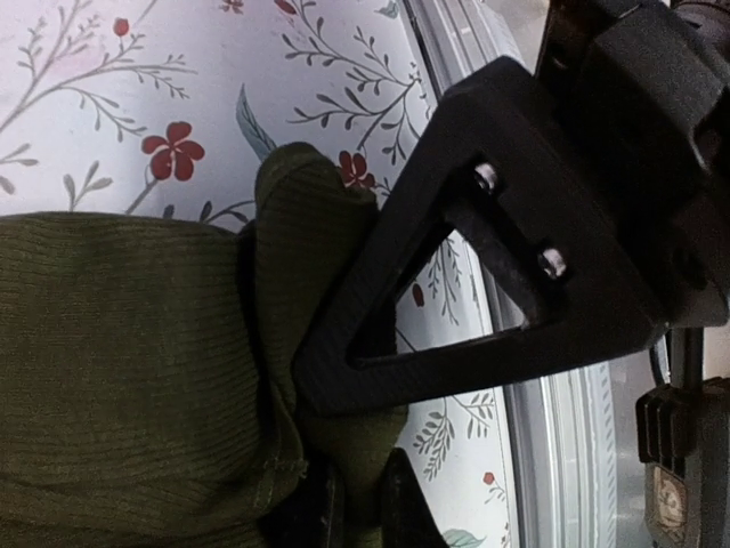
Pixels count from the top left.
1. How far does the spot at column 249, row 82 lie from the point of view of this shot? Reply in plain English.
Maybe 4.5 in.
2. Say the depth of the dark olive underwear at pixel column 127, row 376. Reply in plain English.
I'd say 2.4 in.
3. am i right that the spot at column 590, row 388 is further from camera than the spot at column 484, row 417
Yes or no?
yes
4. How far does the spot at column 590, row 388 sit from the dark olive underwear at pixel column 127, row 376? Reply in plain English.
roughly 10.7 in
5. Tell me the distance from the viewpoint to the spot at column 602, row 111. Reply in plain English.
Looks like 2.1 in.
